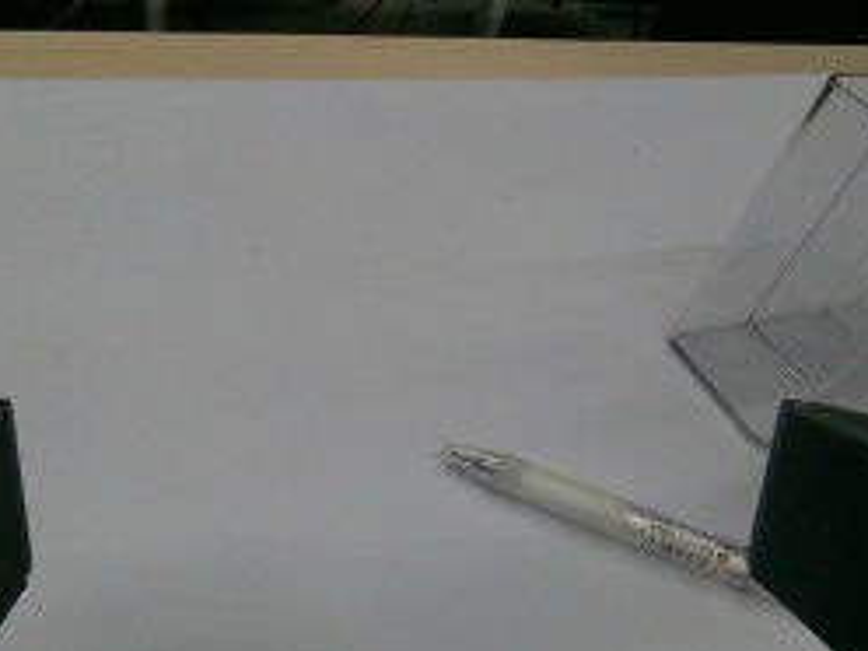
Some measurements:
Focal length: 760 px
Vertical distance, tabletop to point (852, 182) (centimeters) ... 8.4
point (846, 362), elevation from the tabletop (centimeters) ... 4.2
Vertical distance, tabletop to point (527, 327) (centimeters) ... 0.0
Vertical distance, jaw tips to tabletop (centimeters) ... 8.8
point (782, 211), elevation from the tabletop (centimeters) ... 6.5
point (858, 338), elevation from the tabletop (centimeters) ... 5.0
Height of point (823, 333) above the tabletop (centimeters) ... 4.4
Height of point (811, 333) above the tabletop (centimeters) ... 4.2
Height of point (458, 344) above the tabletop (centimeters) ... 0.0
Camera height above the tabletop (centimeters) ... 17.5
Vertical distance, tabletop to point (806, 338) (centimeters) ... 3.9
